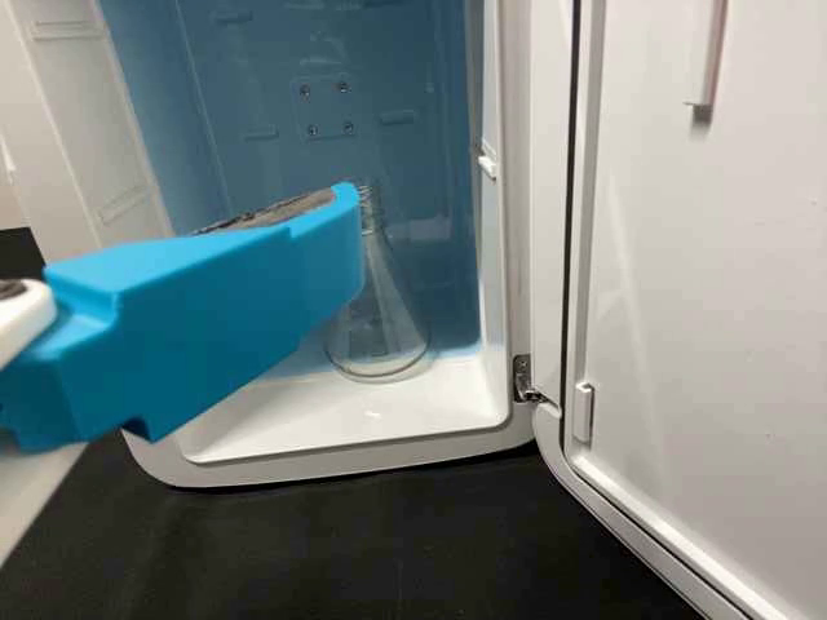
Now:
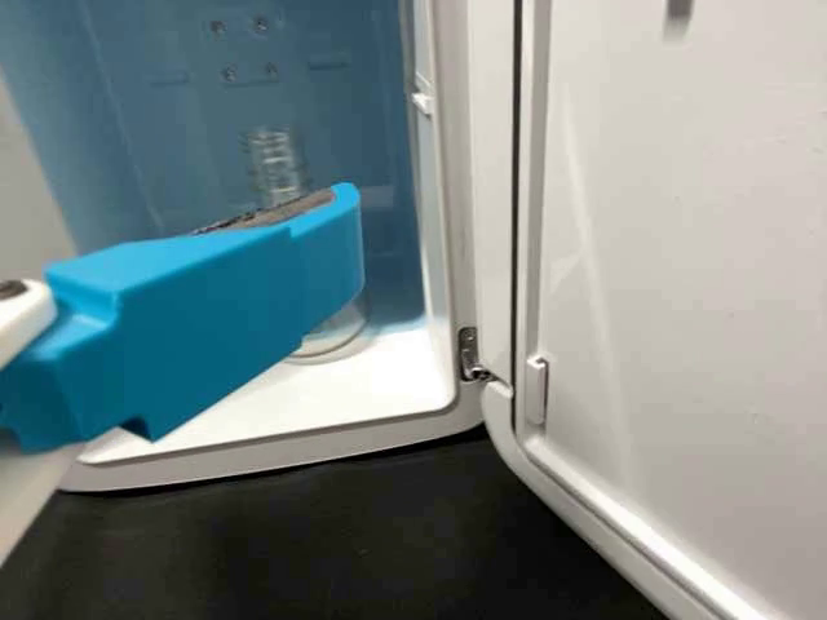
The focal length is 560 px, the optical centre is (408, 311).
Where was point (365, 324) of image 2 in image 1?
[426, 349]
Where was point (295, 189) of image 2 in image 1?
[371, 231]
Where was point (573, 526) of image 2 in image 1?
[615, 535]
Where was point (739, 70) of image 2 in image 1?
[750, 161]
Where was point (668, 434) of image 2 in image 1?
[699, 451]
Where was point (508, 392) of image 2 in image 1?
[558, 412]
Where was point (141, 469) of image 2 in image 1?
[235, 469]
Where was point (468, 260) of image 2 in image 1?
[524, 296]
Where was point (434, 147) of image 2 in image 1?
[497, 202]
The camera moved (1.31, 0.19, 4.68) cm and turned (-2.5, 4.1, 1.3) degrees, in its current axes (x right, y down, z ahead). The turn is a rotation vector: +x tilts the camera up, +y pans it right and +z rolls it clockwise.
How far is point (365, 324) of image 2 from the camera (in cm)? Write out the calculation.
Match in image 1: (426, 349)
Lens distortion: small
Without the rotation = (426, 349) rotated by (2.5, -4.1, -1.3) degrees = (386, 325)
Disparity in x = 386 - 365 = 21 px
Pixels from centre = 386 - 408 = -22 px
Depth = (focal length * move right - pixels from centre * move ahead) / disparity = (560 * 1.31 - (-22) * 4.68) / 21 = (733.6 - (-102.96)) / 21 = 836.56 / 21 = 39.8 cm
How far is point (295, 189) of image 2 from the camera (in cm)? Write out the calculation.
Match in image 1: (371, 231)
Lens distortion: small
Without the rotation = (371, 231) rotated by (2.5, -4.1, -1.3) degrees = (328, 207)
Disparity in x = 328 - 295 = 33 px
Pixels from centre = 328 - 408 = -80 px
Depth = (focal length * move right - pixels from centre * move ahead) / disparity = (560 * 1.31 - (-80) * 4.68) / 33 = (733.6 - (-374.4)) / 33 = 1108 / 33 = 33.6 cm
